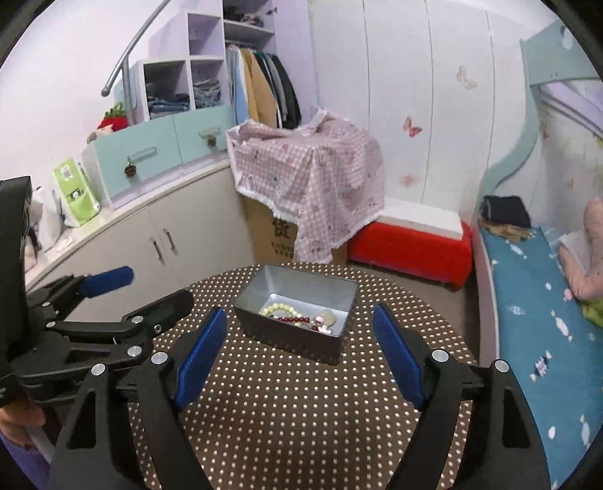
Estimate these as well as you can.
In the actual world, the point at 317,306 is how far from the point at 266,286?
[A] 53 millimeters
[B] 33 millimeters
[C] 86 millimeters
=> [C] 86 millimeters
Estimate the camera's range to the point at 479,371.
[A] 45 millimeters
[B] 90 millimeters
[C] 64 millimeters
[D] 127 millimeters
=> [C] 64 millimeters
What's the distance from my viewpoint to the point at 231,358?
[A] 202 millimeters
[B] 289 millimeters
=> [B] 289 millimeters
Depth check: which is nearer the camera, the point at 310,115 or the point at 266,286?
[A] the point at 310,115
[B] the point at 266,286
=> [B] the point at 266,286
